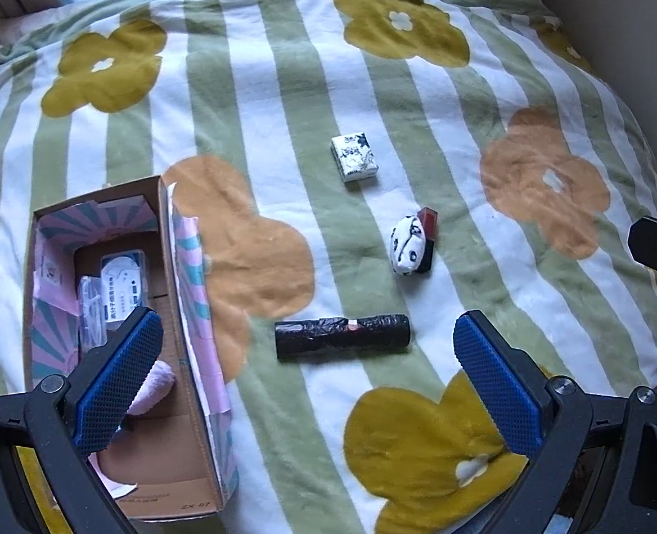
Please report the distance between the lens and point x=153, y=248. Use millimetres. A rough figure will do. Leave out the unit. -> 375
Please report the distance between the lens and point x=591, y=232. Use millimetres. A rough figure will do. Leave out the unit. -> 444
Please report the distance between the lens and point x=374, y=265. Use millimetres. A rough figure will do. Leave out the unit. -> 415
Please report the distance between the lens and point x=271, y=363. Use millimetres. A rough figure will do. Leave out the unit. -> 360
Please report the distance between the lens and point x=411, y=412. Use millimetres. A rough figure will do. Leave out the unit. -> 339
